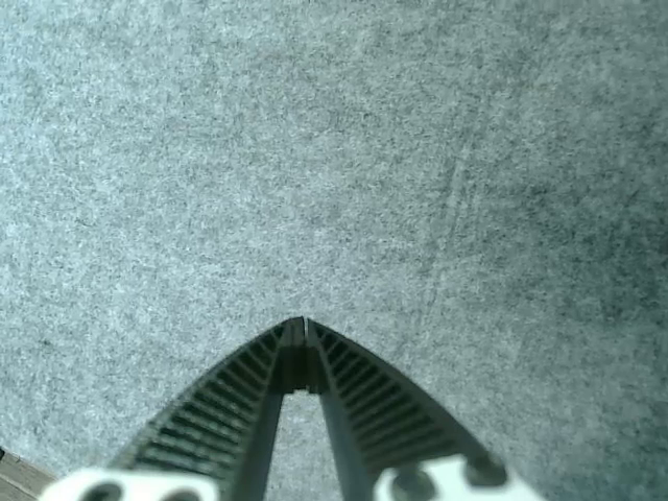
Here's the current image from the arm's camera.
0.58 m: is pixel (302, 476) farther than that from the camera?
No.
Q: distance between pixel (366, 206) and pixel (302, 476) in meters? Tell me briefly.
A string stretched from pixel (366, 206) to pixel (302, 476) would measure 0.15 m.
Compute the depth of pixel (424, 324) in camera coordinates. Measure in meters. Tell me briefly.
Relative to the camera, pixel (424, 324) sits at a depth of 0.24 m.
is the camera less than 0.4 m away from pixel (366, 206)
Yes.
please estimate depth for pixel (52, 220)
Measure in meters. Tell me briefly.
Relative to the camera, pixel (52, 220) sits at a depth of 0.30 m.
